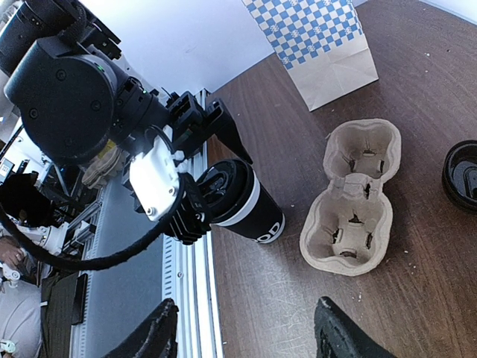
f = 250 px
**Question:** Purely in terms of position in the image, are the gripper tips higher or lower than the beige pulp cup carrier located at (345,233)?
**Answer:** Lower

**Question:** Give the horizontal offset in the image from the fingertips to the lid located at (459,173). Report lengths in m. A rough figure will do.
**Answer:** Right: 0.26 meters

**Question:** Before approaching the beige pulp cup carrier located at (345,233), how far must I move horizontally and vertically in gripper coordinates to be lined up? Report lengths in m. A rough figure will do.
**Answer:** Right: 0.13 meters and down: 0.10 meters

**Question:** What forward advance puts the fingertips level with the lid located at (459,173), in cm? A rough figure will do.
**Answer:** About 15 centimeters

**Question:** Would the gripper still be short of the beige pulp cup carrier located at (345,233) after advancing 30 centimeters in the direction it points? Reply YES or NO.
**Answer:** NO

